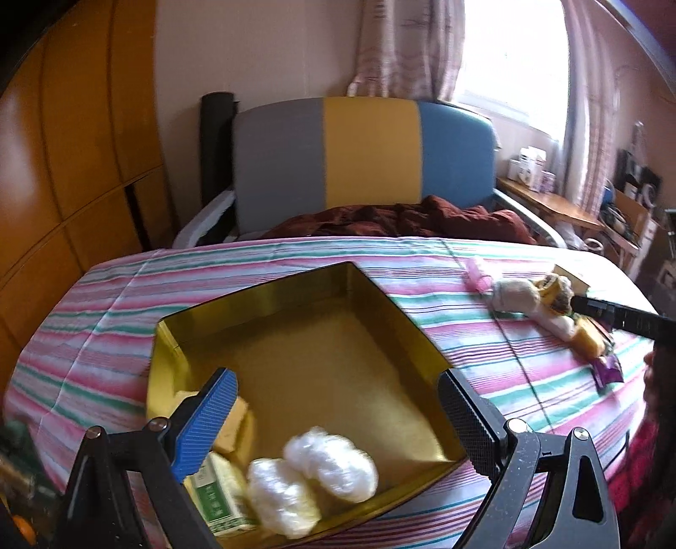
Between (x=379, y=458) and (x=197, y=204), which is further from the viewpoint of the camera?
(x=197, y=204)

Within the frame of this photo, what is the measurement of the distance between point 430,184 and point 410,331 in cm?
87.9

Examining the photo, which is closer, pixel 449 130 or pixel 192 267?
pixel 192 267

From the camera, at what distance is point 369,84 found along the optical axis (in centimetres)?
88.4

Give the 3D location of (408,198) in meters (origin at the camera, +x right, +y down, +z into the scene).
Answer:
(0.287, -0.388, 0.959)

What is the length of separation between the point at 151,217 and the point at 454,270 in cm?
126.9

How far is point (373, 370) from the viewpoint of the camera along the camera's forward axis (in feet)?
0.913

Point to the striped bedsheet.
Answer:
[106, 296]

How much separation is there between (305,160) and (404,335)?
86.0cm

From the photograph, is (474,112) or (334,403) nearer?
(334,403)

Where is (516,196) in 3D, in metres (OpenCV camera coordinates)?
(0.920, -0.510, 1.025)

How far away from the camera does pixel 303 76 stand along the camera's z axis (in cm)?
88.1

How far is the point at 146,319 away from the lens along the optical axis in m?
0.349

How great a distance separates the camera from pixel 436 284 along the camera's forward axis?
0.397 meters

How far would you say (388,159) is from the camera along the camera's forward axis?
2.928 feet

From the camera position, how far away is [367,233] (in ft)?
2.310

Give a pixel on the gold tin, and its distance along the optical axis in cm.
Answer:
(271, 296), 33.5 cm

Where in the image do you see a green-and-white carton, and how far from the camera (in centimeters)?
[220,498], 13.9 centimeters

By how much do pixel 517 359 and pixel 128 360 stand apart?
1.779ft

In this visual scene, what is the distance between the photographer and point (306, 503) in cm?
14.6
